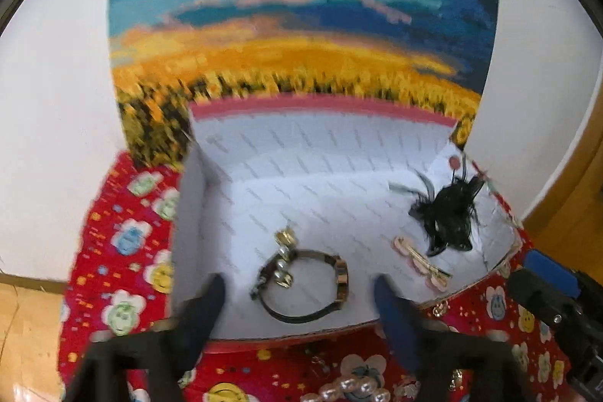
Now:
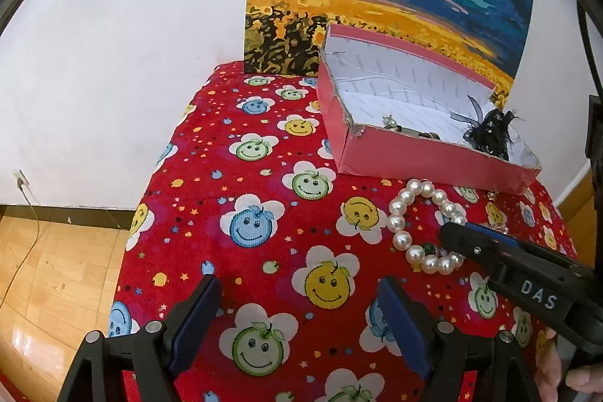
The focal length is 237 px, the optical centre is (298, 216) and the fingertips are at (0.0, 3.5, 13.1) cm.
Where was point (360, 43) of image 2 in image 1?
[240, 118]
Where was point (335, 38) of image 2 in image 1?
[203, 122]
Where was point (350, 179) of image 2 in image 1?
[216, 359]
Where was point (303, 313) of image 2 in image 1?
out of view
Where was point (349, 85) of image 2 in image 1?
[244, 170]
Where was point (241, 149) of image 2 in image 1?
[111, 317]
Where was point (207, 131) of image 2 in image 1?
[88, 288]
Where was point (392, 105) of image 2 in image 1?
[303, 189]
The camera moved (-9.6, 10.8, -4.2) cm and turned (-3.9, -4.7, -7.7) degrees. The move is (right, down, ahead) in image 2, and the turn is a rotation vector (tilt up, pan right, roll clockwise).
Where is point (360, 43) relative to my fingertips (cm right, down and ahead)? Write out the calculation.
Match in image 1: (240, 118)
Lens distortion: too large to triangulate
Estimated depth ≈ 22.2 cm
Right of the camera ≈ 7.4 cm
Down from the camera ≈ -20.7 cm
Offset = (right, down, depth) - fingertips = (7.4, -20.7, 22.2) - (0.0, 3.5, 13.1) = (7.4, -24.2, 9.1) cm
Between the fingers? no
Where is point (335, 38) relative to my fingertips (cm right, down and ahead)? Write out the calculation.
Match in image 1: (203, 122)
Lens distortion: too large to triangulate
Estimated depth ≈ 21.6 cm
Right of the camera ≈ 4.3 cm
Down from the camera ≈ -20.7 cm
Offset = (right, down, depth) - fingertips = (4.3, -20.7, 21.6) - (0.0, 3.5, 13.1) = (4.3, -24.2, 8.5) cm
Between the fingers? no
